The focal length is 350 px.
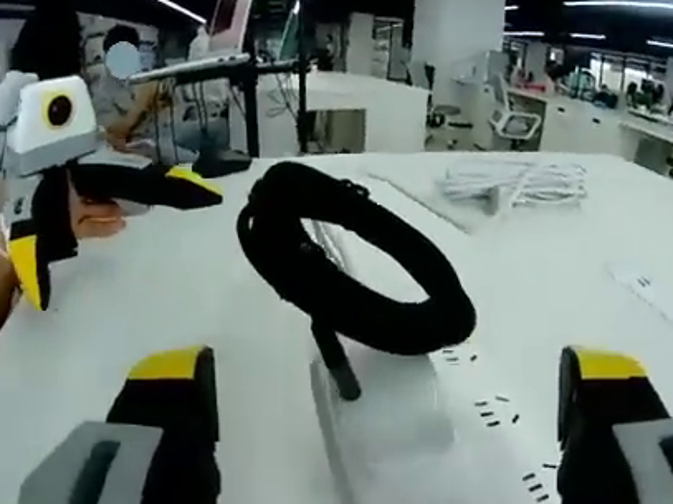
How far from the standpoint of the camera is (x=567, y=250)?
1.046 feet

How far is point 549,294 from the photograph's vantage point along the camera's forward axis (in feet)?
0.854

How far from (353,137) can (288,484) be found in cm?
220.5

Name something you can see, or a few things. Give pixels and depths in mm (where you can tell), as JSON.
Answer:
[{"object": "desk", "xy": [655, 354], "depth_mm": 176}, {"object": "power strip", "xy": [440, 503]}]

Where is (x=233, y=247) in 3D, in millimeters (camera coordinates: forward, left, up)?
(342, 103, 3)

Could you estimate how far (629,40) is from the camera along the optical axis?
297.2 centimetres

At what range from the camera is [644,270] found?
26.9cm

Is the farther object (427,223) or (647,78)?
(647,78)

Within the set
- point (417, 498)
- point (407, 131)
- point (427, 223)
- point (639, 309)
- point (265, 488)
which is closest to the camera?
point (417, 498)

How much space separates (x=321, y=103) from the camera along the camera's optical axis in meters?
1.844

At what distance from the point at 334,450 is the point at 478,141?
3816 millimetres

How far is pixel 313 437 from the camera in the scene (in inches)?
6.71

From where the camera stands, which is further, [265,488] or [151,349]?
[151,349]

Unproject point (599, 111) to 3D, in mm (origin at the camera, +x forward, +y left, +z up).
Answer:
(2207, -2248, 1160)

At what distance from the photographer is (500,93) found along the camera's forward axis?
9.362 ft

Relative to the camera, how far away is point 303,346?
0.759ft

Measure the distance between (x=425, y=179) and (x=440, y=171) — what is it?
2.18 inches

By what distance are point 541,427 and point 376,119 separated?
2051 mm
